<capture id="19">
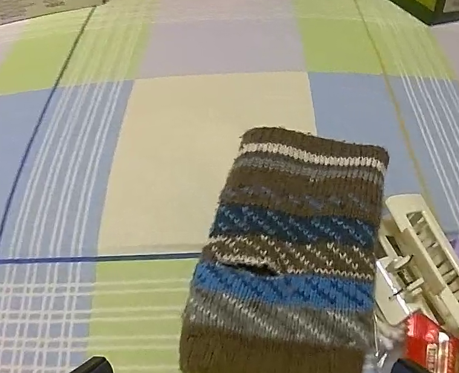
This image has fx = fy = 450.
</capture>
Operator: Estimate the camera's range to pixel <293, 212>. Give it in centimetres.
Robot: 22.4 cm
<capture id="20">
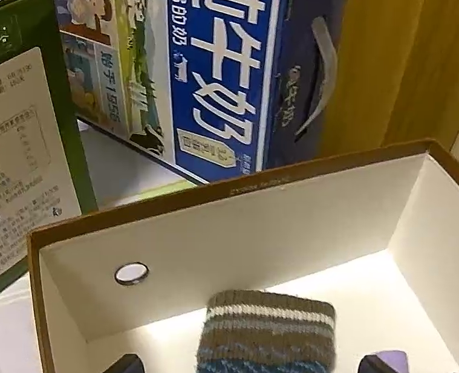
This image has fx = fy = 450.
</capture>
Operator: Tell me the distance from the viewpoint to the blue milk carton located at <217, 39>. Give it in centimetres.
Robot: 28.7 cm
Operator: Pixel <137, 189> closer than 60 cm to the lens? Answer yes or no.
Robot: Yes
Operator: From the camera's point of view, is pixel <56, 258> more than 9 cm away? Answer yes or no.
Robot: Yes
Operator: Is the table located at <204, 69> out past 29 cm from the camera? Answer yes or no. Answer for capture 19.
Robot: Yes
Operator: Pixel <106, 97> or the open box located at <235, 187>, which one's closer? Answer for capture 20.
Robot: The open box located at <235, 187>
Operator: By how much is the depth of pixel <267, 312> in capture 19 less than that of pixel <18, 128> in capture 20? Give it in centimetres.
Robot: 5.8 cm
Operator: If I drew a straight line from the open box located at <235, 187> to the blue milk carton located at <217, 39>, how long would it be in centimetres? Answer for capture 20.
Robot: 11.2 cm
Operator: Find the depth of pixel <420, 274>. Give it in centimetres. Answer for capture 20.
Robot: 30.5 cm
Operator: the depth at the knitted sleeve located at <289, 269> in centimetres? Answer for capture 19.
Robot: 21.2 cm
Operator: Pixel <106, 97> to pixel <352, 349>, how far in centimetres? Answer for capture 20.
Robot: 30.3 cm
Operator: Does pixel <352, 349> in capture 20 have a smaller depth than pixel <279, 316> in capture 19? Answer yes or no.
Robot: No
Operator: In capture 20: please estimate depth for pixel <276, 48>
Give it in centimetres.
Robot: 26.5 cm
